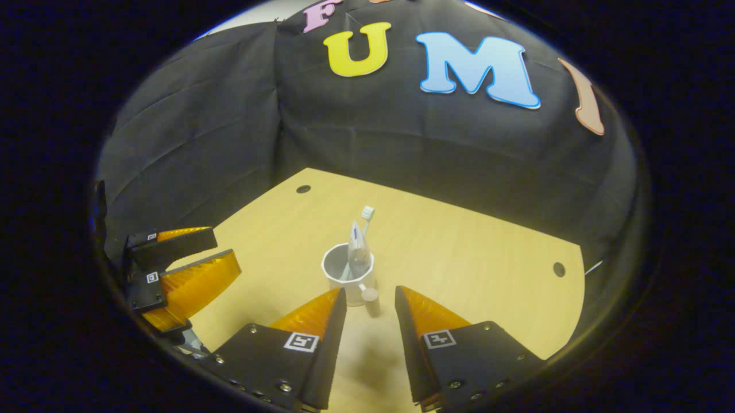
> Which lies at a shorter distance from the camera: point (322, 230) or the light wooden desk @ (471, 257)?
the light wooden desk @ (471, 257)
> Tell me how far it is between the light wooden desk @ (471, 257) and point (242, 198).
1.189 meters
> For this image, determine the depth of point (409, 130).
0.540 meters
> checking depth order, point (264, 163) or point (278, 258) nearer the camera?
point (278, 258)
> Is point (242, 198) farther from the camera than point (480, 116), or is it the other way around?
point (242, 198)
> Tell me the distance from the viewpoint to point (455, 184).
0.544 meters
> Taking depth into account, what's the distance between point (322, 230) and point (264, 163)?
0.650 meters
